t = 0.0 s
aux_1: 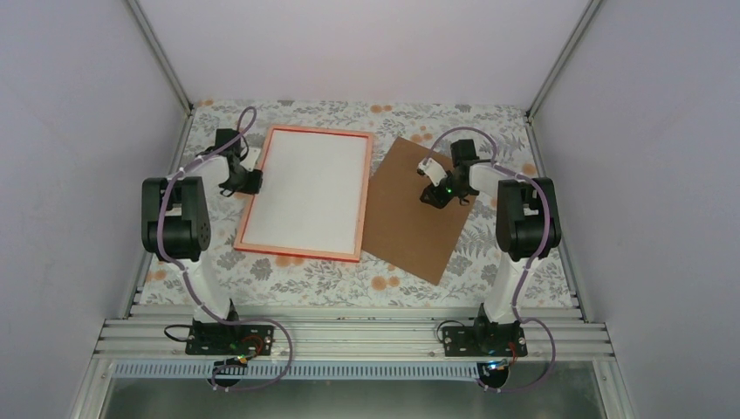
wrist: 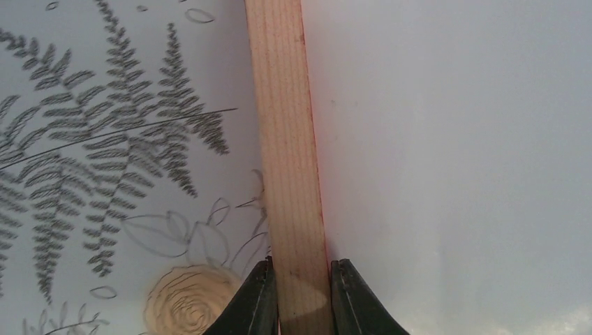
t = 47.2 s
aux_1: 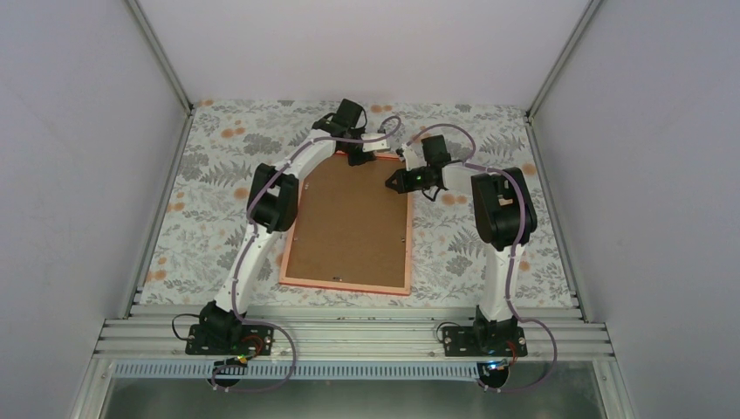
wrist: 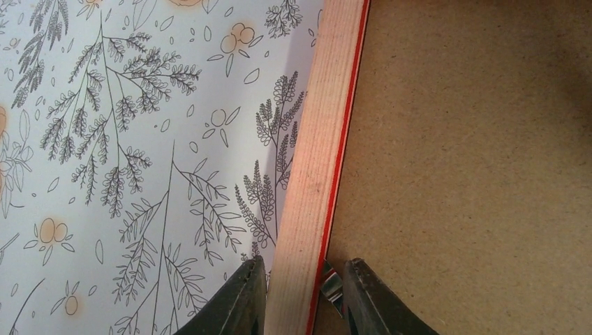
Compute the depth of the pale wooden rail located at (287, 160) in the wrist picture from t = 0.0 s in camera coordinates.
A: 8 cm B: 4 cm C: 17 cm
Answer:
A
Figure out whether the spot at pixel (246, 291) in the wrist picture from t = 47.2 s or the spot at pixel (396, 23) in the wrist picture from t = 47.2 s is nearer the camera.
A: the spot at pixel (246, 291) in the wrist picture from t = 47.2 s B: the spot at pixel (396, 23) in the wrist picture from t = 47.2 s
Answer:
A
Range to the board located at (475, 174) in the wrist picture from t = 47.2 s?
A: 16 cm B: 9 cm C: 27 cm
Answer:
B
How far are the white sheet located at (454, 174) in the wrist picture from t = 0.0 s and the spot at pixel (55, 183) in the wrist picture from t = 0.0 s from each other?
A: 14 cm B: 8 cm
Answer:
A
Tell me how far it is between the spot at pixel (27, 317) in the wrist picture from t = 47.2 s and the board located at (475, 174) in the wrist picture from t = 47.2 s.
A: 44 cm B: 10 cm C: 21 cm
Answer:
C
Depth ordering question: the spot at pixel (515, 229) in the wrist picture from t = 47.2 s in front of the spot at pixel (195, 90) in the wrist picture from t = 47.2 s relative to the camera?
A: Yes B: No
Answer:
A
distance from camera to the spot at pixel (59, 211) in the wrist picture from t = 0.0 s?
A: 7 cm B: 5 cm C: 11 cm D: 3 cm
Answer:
C
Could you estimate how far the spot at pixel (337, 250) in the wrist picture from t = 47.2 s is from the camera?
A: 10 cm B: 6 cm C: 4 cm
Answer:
A
